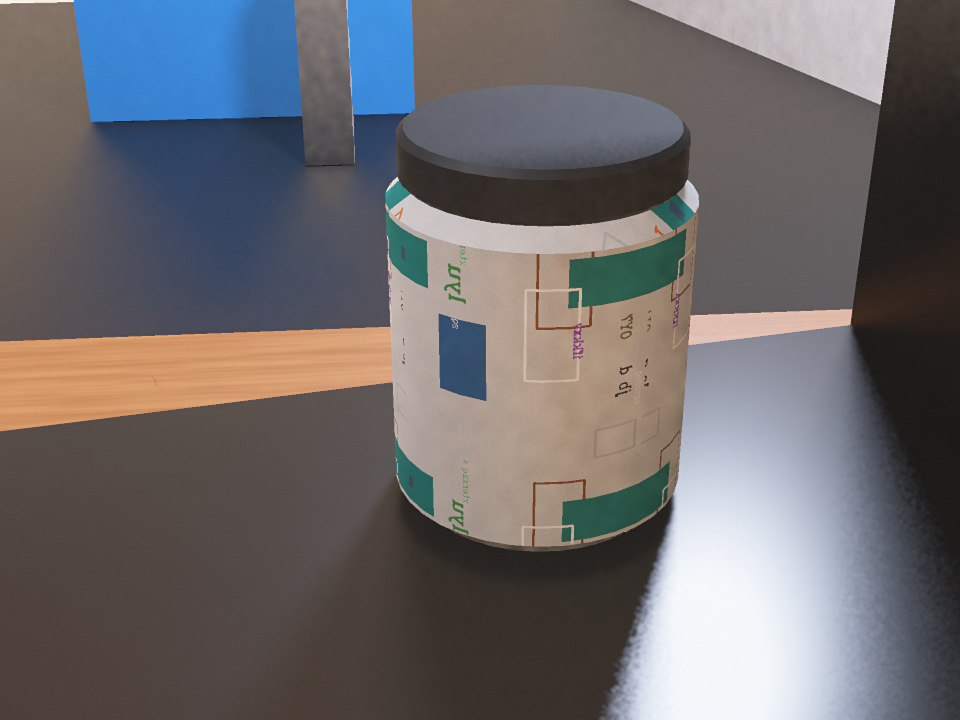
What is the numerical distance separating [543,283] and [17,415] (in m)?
0.236

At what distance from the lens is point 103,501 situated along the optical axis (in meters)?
0.398

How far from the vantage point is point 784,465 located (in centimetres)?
41.4

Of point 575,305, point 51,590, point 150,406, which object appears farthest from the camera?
point 150,406

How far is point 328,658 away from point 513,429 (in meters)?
0.076

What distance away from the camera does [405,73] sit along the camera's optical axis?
10.936 ft

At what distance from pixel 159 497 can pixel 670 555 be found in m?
0.155

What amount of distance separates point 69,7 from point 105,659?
15.007ft

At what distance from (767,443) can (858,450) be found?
2.9 cm

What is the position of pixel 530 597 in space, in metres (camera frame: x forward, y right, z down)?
(0.355, 0.014, 0.064)

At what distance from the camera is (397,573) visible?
36.5 centimetres

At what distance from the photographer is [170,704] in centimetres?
31.9

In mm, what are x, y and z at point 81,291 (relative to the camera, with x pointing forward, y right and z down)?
(2411, -732, -126)

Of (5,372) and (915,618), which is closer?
(915,618)

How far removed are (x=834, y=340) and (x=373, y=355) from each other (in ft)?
0.577

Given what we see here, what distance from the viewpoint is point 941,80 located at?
427 millimetres

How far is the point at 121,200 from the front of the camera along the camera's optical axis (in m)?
2.833

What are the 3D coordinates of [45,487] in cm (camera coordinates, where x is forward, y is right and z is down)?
(40.5, -13.4, 3.9)

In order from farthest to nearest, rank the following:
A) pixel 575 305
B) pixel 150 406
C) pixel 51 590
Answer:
pixel 150 406 → pixel 51 590 → pixel 575 305

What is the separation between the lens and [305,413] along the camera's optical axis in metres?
0.445

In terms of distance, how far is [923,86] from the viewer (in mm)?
437

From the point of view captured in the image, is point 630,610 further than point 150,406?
No
